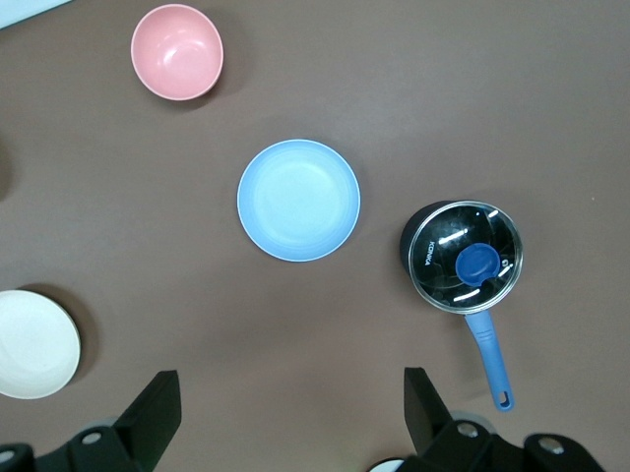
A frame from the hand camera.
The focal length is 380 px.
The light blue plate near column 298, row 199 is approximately 20cm in width.
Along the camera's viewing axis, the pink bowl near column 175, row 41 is 59cm out.
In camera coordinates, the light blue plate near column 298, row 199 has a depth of 64cm.
